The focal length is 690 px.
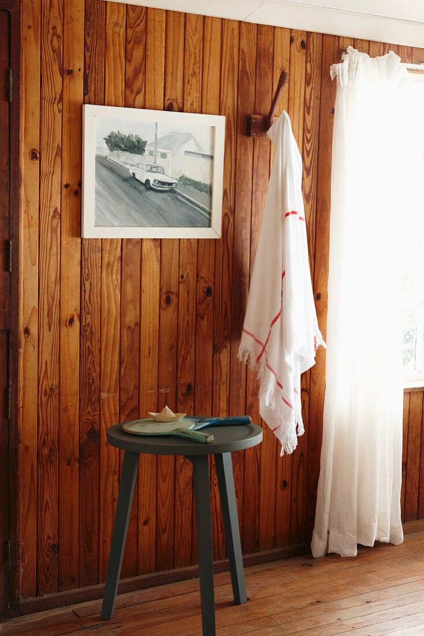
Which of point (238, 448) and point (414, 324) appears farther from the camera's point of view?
point (414, 324)

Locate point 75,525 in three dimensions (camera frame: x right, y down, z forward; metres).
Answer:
(-0.50, 0.76, 2.50)

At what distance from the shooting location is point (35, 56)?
231cm

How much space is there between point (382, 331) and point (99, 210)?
4.16ft

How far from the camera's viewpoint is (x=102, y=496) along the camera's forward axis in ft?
8.34

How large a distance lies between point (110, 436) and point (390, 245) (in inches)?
56.2

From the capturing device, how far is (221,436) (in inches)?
88.0

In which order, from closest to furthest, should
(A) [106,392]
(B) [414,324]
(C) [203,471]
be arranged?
(C) [203,471]
(A) [106,392]
(B) [414,324]

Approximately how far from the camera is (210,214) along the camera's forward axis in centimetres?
262

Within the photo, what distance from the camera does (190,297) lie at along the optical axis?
2.64m

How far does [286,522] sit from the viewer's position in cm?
291

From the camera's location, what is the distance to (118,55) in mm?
2428

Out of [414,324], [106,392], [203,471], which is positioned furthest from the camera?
[414,324]

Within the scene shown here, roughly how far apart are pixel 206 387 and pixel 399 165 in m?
1.23

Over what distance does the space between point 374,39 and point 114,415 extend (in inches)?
73.7

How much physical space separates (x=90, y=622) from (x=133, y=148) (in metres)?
1.66

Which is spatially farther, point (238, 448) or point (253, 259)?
point (253, 259)

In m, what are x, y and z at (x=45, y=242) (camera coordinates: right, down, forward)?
(-0.57, -0.26, 2.38)

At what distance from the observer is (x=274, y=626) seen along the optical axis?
7.64ft

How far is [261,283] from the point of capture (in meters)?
2.59

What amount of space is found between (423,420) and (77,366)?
5.49 feet

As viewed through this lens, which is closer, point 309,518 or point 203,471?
point 203,471

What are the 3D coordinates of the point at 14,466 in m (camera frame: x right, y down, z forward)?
(-0.68, 0.51, 2.37)
